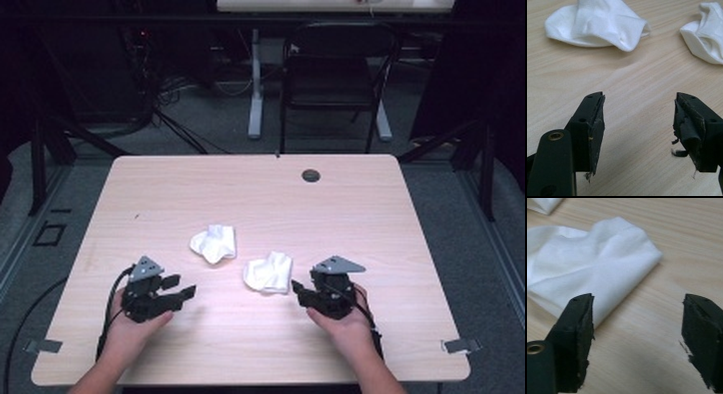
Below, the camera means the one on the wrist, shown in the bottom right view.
Work out how far the cloth @ x=596, y=275 is from the camera's viewpoint. A rough figure will do. Reply in plain English.
The camera is 150 millimeters from the cloth @ x=596, y=275.
In the actual world, point x=720, y=283 is how far from the cloth @ x=596, y=275? A rough figure will do. Reply in plain English.
Best guess: 87 millimeters.
depth of point x=565, y=273
A rough figure will do. Reply in plain English.
Looks like 154 millimeters.
What depth would a depth sensor at the camera report for point x=665, y=305? A rough figure will do. Reply in plain English.
Looks like 152 millimeters.
